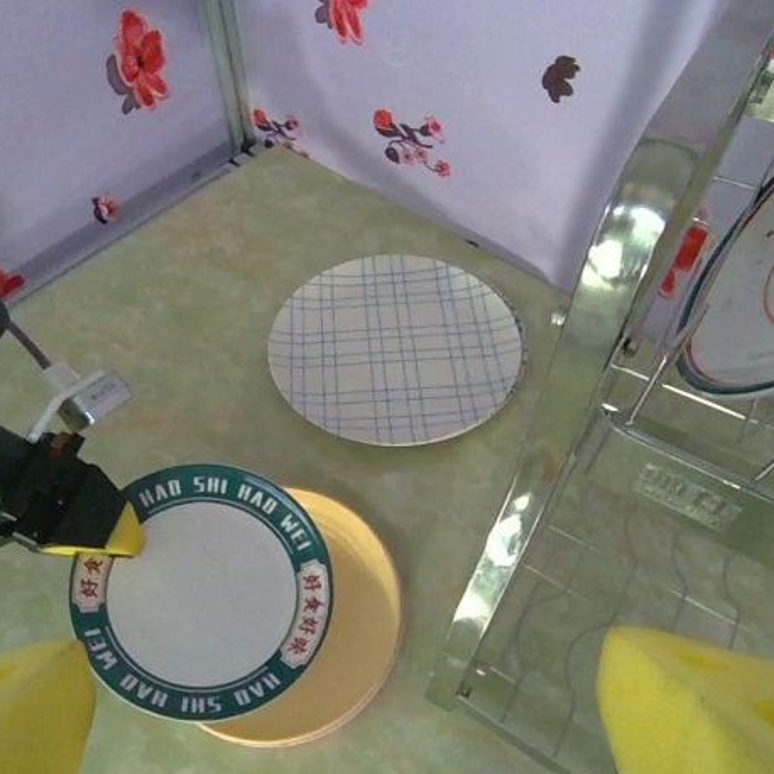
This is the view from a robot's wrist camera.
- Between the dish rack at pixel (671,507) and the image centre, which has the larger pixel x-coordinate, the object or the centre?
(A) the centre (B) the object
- (B) the object
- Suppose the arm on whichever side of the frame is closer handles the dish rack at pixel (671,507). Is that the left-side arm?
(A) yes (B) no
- (B) no
